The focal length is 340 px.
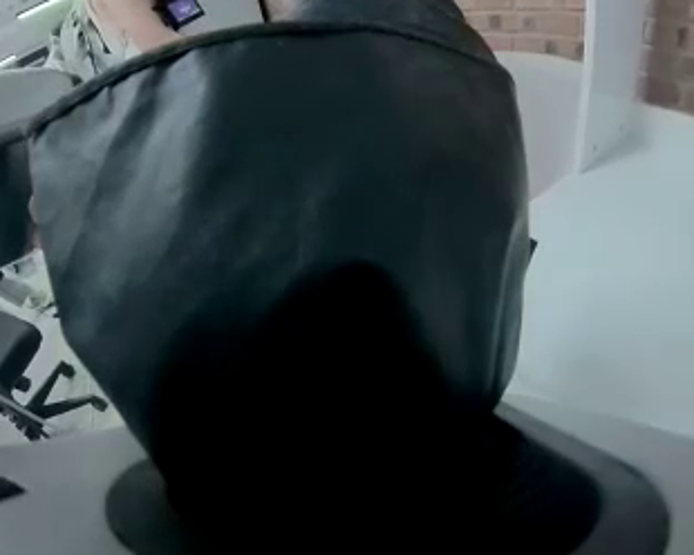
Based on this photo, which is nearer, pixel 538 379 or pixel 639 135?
pixel 538 379

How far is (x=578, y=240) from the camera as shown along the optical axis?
0.367 meters

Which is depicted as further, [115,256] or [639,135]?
[639,135]

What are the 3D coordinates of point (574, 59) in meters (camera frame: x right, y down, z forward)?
(0.511, -0.485, 0.570)

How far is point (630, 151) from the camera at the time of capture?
1.506ft

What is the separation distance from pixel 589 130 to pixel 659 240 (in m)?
0.211

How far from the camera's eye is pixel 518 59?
664 millimetres

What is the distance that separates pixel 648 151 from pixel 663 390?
46.9 centimetres

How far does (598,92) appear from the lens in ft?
1.254

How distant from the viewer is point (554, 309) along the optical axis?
1.034ft

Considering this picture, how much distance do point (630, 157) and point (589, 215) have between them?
0.669 feet

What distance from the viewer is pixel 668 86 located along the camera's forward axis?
427 mm

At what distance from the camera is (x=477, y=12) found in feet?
2.302

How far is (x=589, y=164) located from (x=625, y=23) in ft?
0.799

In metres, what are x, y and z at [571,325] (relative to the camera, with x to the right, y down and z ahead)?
(0.220, 0.053, 0.297)

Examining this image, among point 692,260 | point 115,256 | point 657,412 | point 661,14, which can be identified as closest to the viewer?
point 115,256

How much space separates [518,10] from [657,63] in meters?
0.359

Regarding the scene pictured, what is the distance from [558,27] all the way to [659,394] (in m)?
0.775

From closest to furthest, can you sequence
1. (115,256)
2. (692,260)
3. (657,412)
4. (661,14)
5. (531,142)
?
1. (115,256)
2. (657,412)
3. (692,260)
4. (661,14)
5. (531,142)

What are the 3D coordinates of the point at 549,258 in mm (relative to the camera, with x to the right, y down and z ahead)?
(240, -18, 363)

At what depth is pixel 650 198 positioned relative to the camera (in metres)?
0.370

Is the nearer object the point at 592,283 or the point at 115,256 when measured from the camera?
the point at 115,256

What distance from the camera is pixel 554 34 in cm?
57.3
